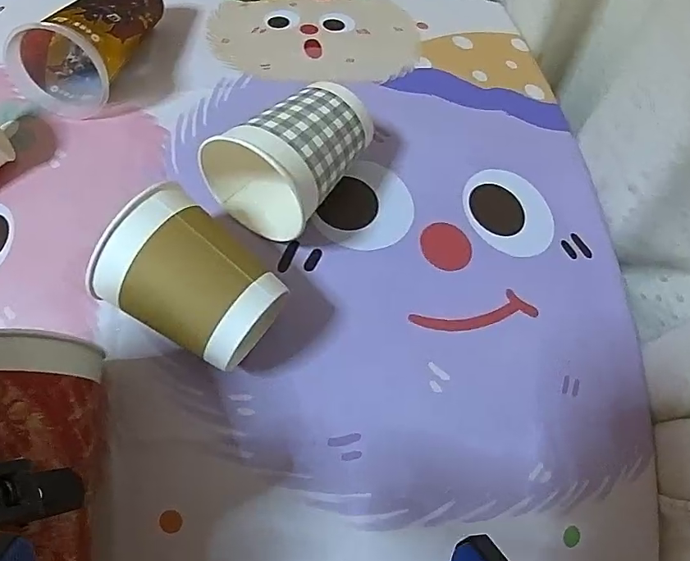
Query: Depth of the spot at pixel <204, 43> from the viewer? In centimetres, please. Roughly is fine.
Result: It's 40 centimetres away.
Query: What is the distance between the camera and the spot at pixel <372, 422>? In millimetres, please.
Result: It's 289 millimetres away.
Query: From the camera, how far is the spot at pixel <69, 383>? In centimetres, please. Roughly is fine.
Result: 21 centimetres, roughly.
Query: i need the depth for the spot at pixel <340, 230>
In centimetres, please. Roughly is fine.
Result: About 34 centimetres.
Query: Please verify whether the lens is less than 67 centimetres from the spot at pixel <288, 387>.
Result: Yes
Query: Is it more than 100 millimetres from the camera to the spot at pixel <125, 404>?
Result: Yes
